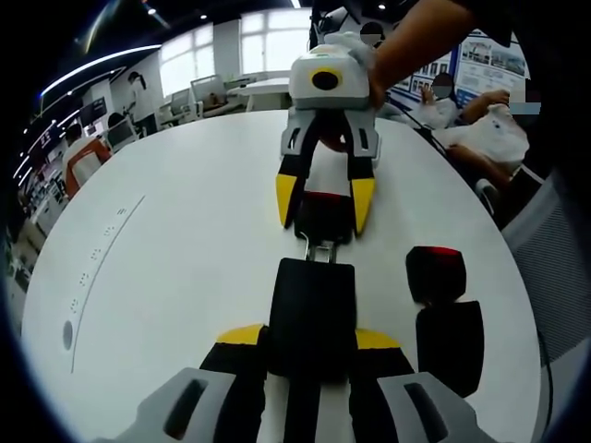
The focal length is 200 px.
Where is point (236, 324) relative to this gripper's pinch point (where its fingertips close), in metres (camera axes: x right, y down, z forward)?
(-0.053, 0.003, 0.012)

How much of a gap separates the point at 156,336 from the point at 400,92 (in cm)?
354.1

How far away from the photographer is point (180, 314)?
0.420ft

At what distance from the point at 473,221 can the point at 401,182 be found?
0.413ft

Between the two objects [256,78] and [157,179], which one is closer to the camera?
[157,179]

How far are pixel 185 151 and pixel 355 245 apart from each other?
395mm

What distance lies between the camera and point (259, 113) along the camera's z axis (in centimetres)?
50.9

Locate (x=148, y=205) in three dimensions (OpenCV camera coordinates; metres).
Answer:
(-0.233, -0.052, 0.220)

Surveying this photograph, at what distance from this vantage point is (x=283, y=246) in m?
0.174

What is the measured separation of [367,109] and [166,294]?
10.36 inches

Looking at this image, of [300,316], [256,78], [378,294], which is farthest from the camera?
[256,78]

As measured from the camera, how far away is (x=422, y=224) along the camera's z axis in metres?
0.195

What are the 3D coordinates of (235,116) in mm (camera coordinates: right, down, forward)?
(-215, -384, 496)

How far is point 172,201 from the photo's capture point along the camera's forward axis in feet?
0.724

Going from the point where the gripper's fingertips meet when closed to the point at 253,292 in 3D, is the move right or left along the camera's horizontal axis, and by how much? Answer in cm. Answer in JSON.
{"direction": "left", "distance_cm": 4.3}

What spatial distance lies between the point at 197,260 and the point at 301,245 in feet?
0.324

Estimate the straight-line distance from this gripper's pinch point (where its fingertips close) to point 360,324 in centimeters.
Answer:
3.9

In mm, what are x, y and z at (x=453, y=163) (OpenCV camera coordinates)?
(692, -355, 668)

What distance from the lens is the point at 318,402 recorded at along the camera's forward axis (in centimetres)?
8.9

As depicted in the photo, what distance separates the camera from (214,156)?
0.303 meters

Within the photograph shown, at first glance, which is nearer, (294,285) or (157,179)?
(294,285)

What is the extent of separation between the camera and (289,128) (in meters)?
0.182

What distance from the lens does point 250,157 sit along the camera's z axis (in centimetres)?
29.0

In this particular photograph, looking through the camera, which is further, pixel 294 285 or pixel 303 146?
pixel 303 146

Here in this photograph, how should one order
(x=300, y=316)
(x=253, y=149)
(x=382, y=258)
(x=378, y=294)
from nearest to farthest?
(x=300, y=316)
(x=378, y=294)
(x=382, y=258)
(x=253, y=149)

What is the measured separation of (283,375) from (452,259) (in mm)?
149

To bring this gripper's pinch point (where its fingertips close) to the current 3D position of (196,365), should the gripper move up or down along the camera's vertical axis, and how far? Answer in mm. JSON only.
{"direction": "down", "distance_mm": 31}
